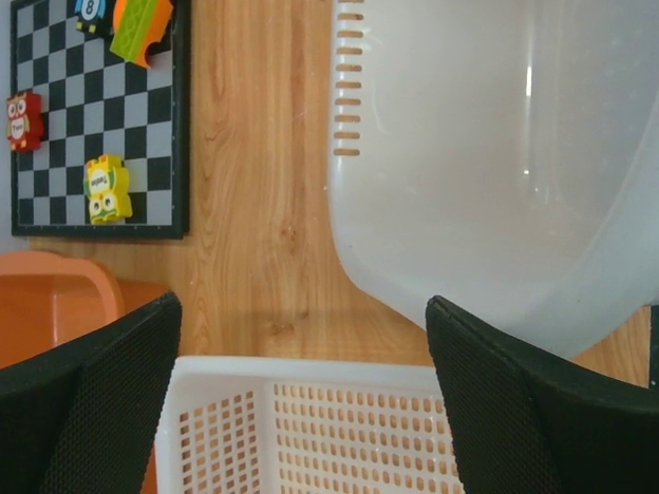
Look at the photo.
The container near [538, 160] sideways from the fingers: how far in centimetres? Just the number. Count right as positive.
=> 16.1
The white perforated plastic basket near [288, 425] sideways from the fingers: how far in centimetres? Just the number. Use signs: + is right.
=> -1.5
